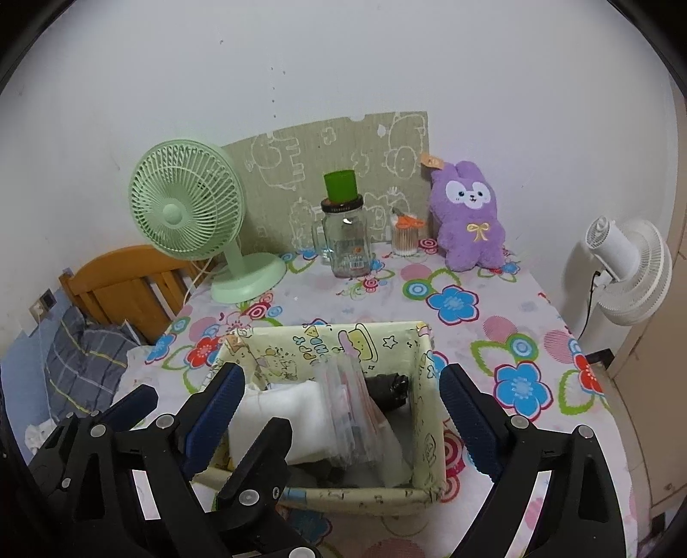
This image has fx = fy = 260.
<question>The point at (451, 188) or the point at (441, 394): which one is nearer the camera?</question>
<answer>point at (441, 394)</answer>
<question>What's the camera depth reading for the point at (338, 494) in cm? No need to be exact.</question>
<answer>12</answer>
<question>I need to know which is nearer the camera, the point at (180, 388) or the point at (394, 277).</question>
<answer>point at (180, 388)</answer>
